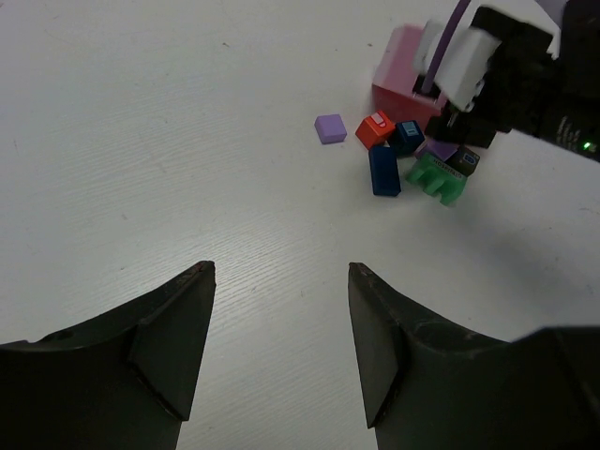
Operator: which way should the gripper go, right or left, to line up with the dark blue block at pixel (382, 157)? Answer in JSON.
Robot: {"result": "right"}
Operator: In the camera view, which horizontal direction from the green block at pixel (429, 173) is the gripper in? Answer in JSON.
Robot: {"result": "left"}
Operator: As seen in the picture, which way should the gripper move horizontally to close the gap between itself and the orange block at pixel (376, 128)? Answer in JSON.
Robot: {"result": "right"}
